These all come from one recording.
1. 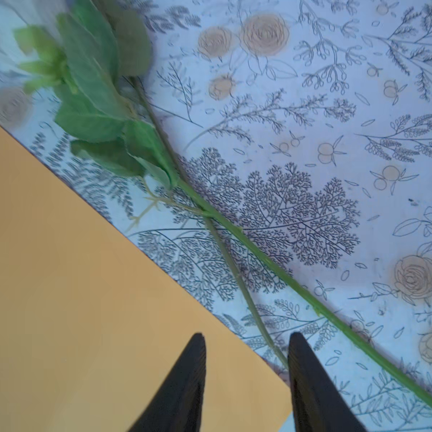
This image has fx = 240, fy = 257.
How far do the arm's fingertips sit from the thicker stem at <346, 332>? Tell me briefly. 8.8 cm.
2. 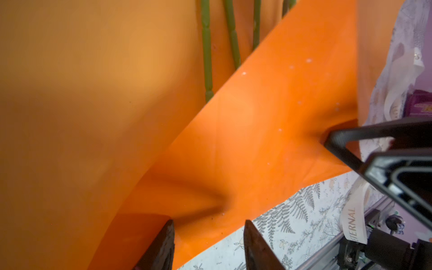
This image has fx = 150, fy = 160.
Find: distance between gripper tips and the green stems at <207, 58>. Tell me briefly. About 10.0 cm.
